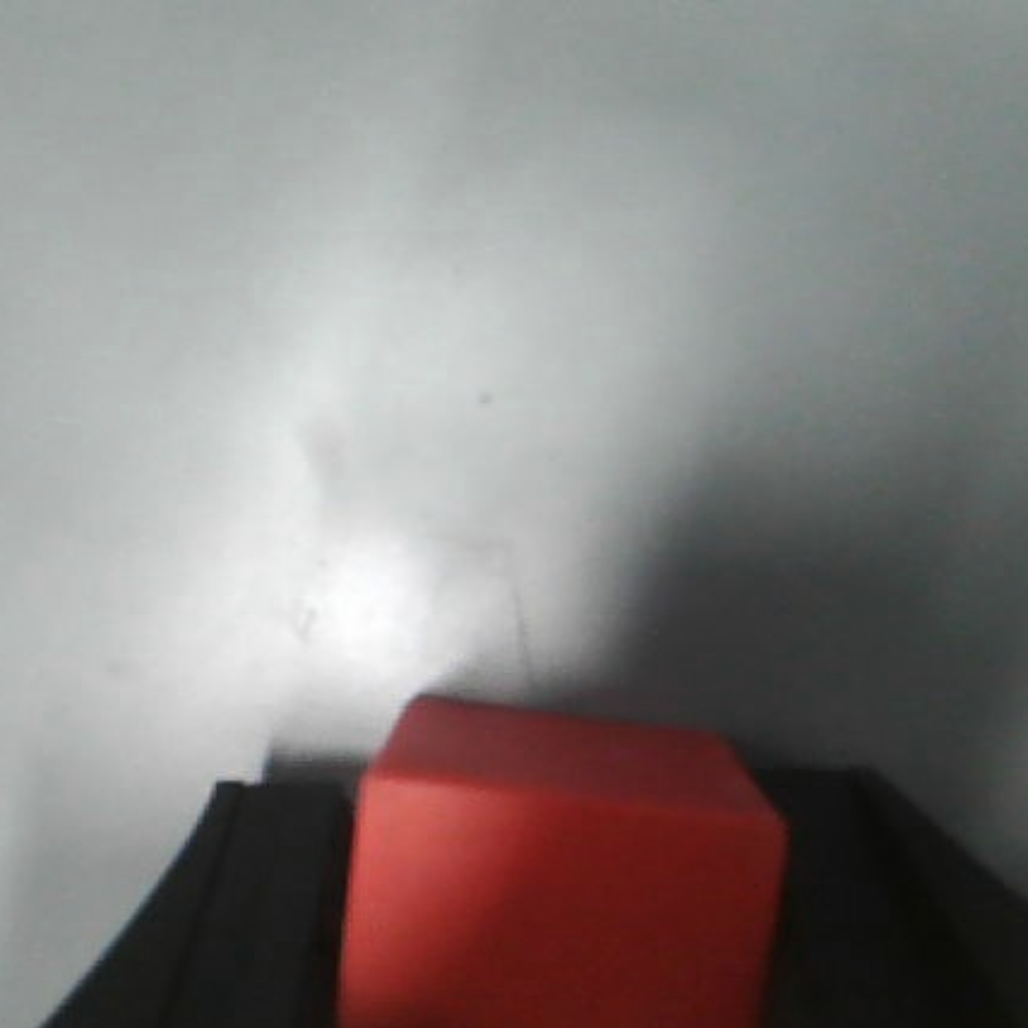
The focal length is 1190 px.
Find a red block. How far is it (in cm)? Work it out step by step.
Position in the image: (560, 911)
Opposite edges: (348, 920), (765, 970)
Size in pixels = sqrt((765 - 348)^2 + (970 - 920)^2) = 420 px
True size ≈ 3.4 cm
Distance = focal length * true size / size in pixels = 1190 * 3.4 / 420 = 9.6 cm
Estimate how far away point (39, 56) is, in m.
0.139
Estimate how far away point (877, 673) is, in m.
0.129
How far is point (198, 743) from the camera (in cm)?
13.9
